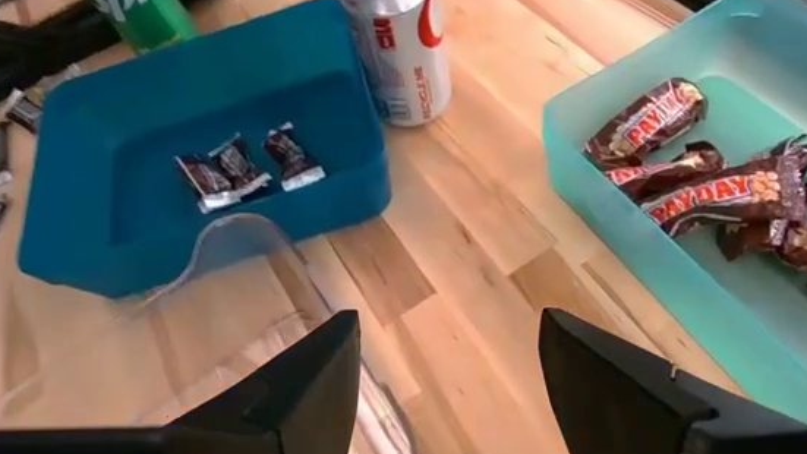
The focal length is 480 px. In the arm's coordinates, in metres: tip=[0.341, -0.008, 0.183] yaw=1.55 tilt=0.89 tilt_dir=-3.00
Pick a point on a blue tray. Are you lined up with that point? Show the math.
Blue tray: at (94, 202)
Spot straight below the gripper: (497, 440)
Gap right in the image ≈ -0.310 m
Gap up in the image ≈ 0.185 m
Image right, in the arm's axes = (cos(yaw), sin(yaw)) = (cos(1.55), sin(1.55)) = (0.021, 1.000)
Image up, in the arm's axes = (-sin(yaw), cos(yaw)) = (-1.000, 0.021)
Move = gap right · image right + gap up · image up = -0.310 · (0.021, 1.000) + 0.185 · (-1.000, 0.021) = (-0.192, -0.306) m
Goal = tip + move = (0.341, -0.008) + (-0.192, -0.306) = (0.149, -0.314) m
Distance to move = √((-0.192)² + (-0.306)²) = 0.361 m
Lined up (within 0.02 m)? 0.361 ≥ 0.02, so no
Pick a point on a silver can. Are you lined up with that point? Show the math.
Silver can: at (396, 50)
Spot straight below the gripper: (497, 440)
Gap right in the image ≈ -0.043 m
Gap up in the image ≈ 0.233 m
Image right, in the arm's axes = (cos(yaw), sin(yaw)) = (cos(1.55), sin(1.55)) = (0.021, 1.000)
Image up, in the arm's axes = (-sin(yaw), cos(yaw)) = (-1.000, 0.021)
Move = gap right · image right + gap up · image up = -0.043 · (0.021, 1.000) + 0.233 · (-1.000, 0.021) = (-0.234, -0.038) m
Goal = tip + move = (0.341, -0.008) + (-0.234, -0.038) = (0.107, -0.046) m
Distance to move = √((-0.234)² + (-0.038)²) = 0.237 m
Lined up (within 0.02 m)? 0.237 ≥ 0.02, so no
